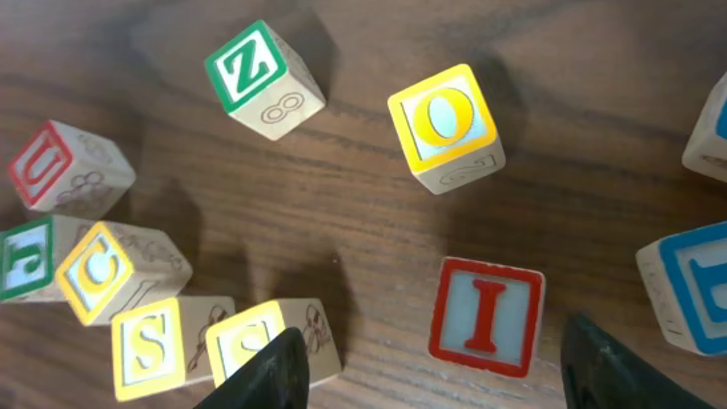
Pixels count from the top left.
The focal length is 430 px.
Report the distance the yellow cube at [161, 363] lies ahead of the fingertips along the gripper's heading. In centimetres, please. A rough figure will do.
about 4 centimetres
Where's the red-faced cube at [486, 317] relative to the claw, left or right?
right
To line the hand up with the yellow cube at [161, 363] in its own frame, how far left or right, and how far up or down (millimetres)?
left by 89 millimetres and down by 40 millimetres
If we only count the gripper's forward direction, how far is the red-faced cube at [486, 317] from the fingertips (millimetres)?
about 25 millimetres
